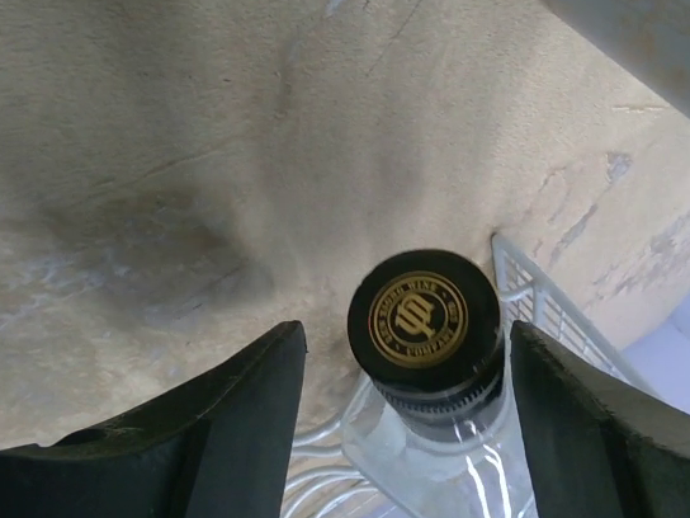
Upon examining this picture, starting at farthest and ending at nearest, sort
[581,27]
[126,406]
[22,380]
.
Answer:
1. [126,406]
2. [22,380]
3. [581,27]

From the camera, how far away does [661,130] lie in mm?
211

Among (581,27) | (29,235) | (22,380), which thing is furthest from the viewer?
(22,380)

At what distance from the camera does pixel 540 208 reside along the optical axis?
20.7 centimetres

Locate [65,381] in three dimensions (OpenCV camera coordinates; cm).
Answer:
(-6.9, 3.1, 14.5)

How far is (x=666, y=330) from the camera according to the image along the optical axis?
0.557 metres

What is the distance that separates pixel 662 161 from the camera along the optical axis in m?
0.234

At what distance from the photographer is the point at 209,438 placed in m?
0.081

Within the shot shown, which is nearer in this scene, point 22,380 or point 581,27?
point 581,27

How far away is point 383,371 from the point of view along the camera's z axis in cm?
9.8

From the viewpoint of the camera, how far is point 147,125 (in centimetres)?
10.5

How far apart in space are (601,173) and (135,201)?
175mm

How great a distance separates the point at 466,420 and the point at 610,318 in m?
0.333

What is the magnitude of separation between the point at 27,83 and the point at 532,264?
0.160 meters

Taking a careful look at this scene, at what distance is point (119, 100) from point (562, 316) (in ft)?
0.507

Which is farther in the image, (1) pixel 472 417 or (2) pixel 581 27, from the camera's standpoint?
(1) pixel 472 417

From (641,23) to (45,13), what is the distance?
0.277 feet

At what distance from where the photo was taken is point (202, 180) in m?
0.120

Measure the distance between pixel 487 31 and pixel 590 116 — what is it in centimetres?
6.9

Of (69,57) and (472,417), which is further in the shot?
(472,417)

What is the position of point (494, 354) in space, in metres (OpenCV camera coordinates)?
(0.027, 0.017, 0.098)

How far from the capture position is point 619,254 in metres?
0.297

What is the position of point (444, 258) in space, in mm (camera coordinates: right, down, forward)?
(19, 0, 104)
